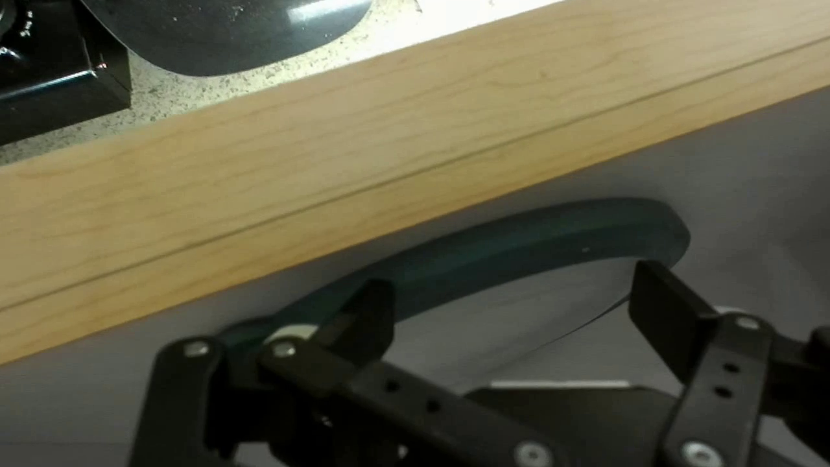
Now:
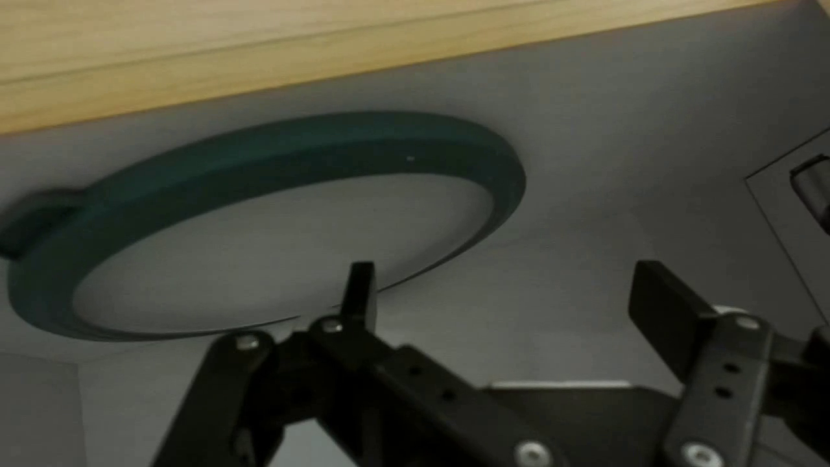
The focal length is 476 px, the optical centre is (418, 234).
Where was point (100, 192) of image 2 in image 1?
[292, 319]
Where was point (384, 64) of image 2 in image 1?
[561, 169]
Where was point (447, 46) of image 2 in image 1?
[624, 139]
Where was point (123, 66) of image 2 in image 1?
[317, 208]
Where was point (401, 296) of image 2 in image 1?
[535, 358]
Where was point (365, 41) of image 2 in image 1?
[538, 148]
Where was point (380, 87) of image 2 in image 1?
[554, 189]
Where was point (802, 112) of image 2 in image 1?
out of view
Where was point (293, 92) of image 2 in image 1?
[472, 210]
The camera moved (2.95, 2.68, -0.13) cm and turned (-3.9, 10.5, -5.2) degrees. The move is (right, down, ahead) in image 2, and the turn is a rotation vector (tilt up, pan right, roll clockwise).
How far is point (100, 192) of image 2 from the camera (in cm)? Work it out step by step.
Same point in image 1: (292, 319)
Lens distortion: small
Corrected for the turn = (292, 319) rotated by (3.9, -10.5, 5.2) degrees = (188, 274)
Shift in x = 188 - 100 = 88 px
Pixels from centre = 188 - 418 = -230 px
Depth = (focal length · move right - pixels from centre · move ahead) / shift = (476 · 2.95 - (-230) · (-0.13)) / 88 = (1404.2 - 29.9) / 88 = 1374.3 / 88 = 15.6 cm
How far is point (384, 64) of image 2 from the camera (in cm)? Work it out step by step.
Same point in image 1: (561, 169)
Lens distortion: small
Corrected for the turn = (561, 169) rotated by (3.9, -10.5, 5.2) degrees = (477, 148)
Shift in x = 477 - 384 = 93 px
Pixels from centre = 477 - 418 = 59 px
Depth = (focal length · move right - pixels from centre · move ahead) / shift = (476 · 2.95 - 59 · (-0.13)) / 93 = (1404.2 - (-7.67)) / 93 = 1411.87 / 93 = 15.2 cm
